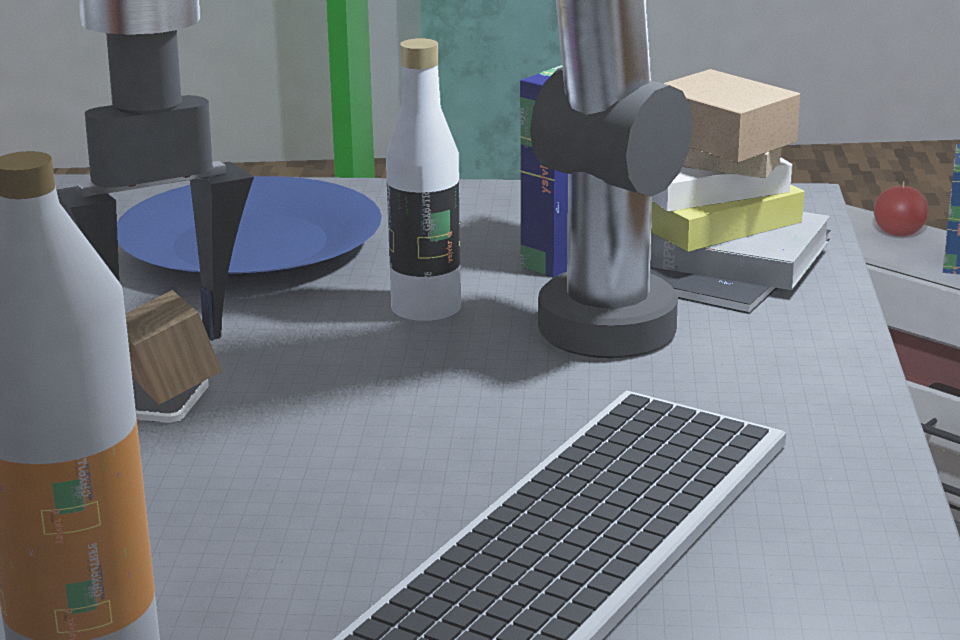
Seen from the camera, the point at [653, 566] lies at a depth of 109.1 cm.
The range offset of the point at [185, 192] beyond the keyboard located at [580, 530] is 56.9 cm.
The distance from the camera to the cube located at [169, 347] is 104.9 cm.
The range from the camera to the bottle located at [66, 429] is 92.6 cm.
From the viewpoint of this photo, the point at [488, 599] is 105.4 cm away.
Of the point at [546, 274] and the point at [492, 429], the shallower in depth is the point at [492, 429].
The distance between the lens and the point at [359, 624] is 103.6 cm.
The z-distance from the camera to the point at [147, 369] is 104.7 cm.
